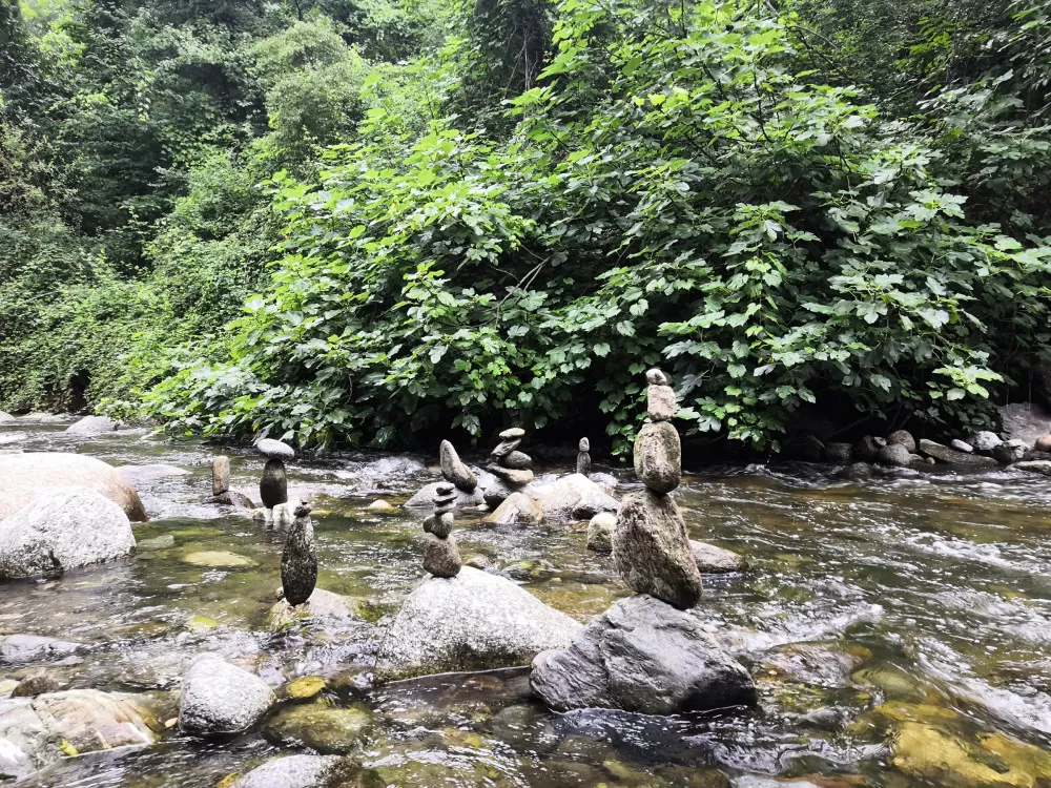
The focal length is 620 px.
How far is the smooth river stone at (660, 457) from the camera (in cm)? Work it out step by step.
Edge pixels: (660, 421), (659, 494)
Actual size: about 33.4 cm
Size in the image = sqrt((660 - 659)^2 + (494 - 421)^2) = 73 px
Distance from the camera = focal length * actual size / size in the image = 620 * 33.4 / 73 = 283.7 cm
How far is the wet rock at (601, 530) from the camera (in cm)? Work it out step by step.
Edge pixels: (601, 511), (601, 553)
Actual size: about 29.5 cm
Size in the image = 553 - 511 = 42 px
Distance from the camera = focal length * actual size / size in the image = 620 * 29.5 / 42 = 435.5 cm
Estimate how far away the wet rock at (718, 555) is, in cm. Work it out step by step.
Edge pixels: (691, 551), (748, 567)
Actual size: about 37.4 cm
Size in the image = sqrt((748 - 691)^2 + (567 - 551)^2) = 59 px
Distance from the camera = focal length * actual size / size in the image = 620 * 37.4 / 59 = 393.0 cm
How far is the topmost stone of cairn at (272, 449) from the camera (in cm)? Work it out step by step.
Edge pixels: (255, 446), (294, 452)
Actual size: about 29.2 cm
Size in the image = sqrt((294 - 255)^2 + (452 - 446)^2) = 39 px
Distance from the camera = focal length * actual size / size in the image = 620 * 29.2 / 39 = 464.2 cm
